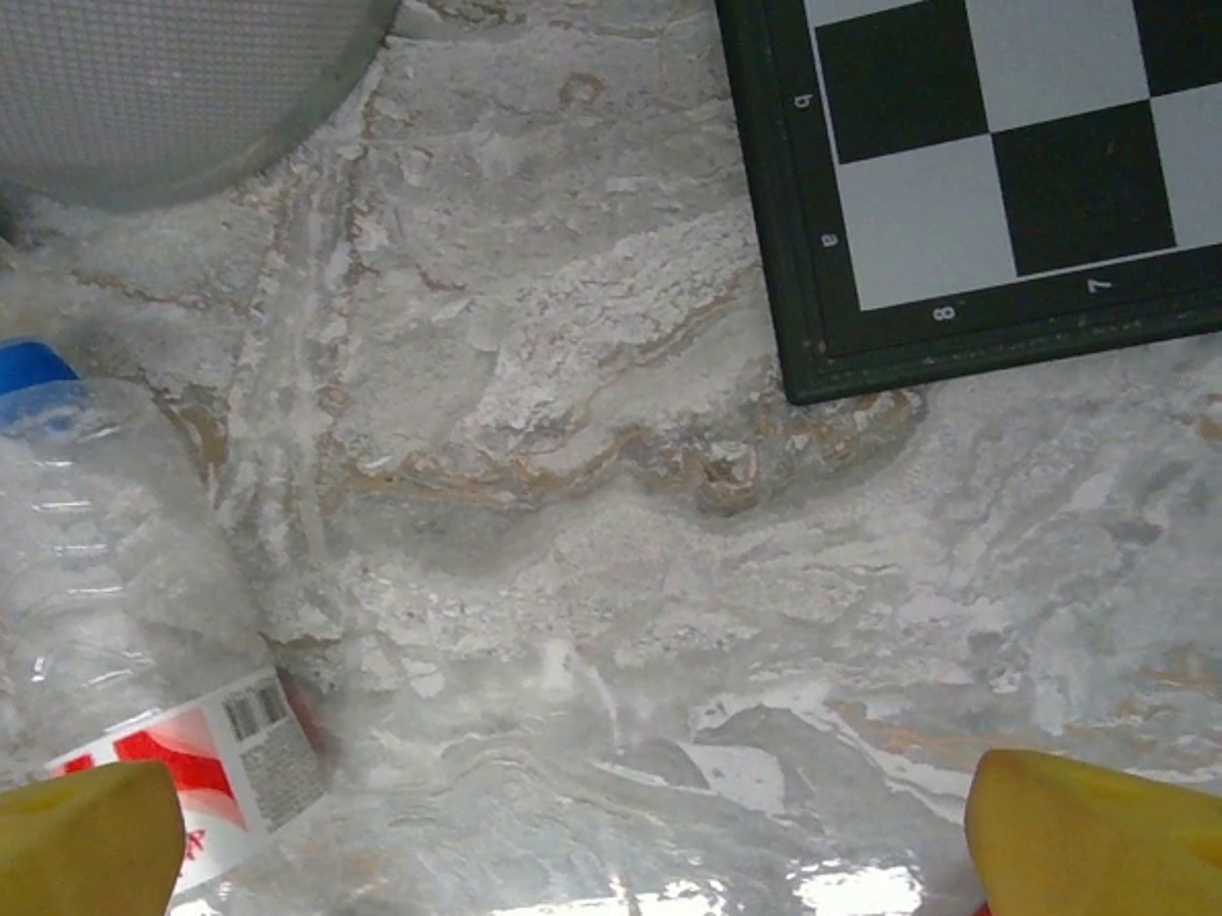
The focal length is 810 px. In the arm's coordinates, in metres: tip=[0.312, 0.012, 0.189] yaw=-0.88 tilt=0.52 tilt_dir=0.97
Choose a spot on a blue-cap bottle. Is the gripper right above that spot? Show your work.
Blue-cap bottle: at (113, 594)
Spot straight below the gripper: (654, 627)
Error right in the image ≈ -0.160 m
Error up in the image ≈ 0.015 m
Image right, in the arm's axes = (cos(yaw), sin(yaw)) = (cos(-0.88), sin(-0.88)) = (0.637, -0.771)
Image up, in the arm's axes = (-sin(yaw), cos(yaw)) = (0.771, 0.637)
Move = error right × image right + error up × image up = -0.160 × (0.637, -0.771) + 0.015 × (0.771, 0.637) = (-0.090, 0.133) m
Target = tip + move = (0.312, 0.012) + (-0.090, 0.133) = (0.222, 0.145) m
Distance to move = √((-0.090)² + 0.133²) = 0.161 m
Lined up (within 0.02 m)? 0.161 ≥ 0.02, so no
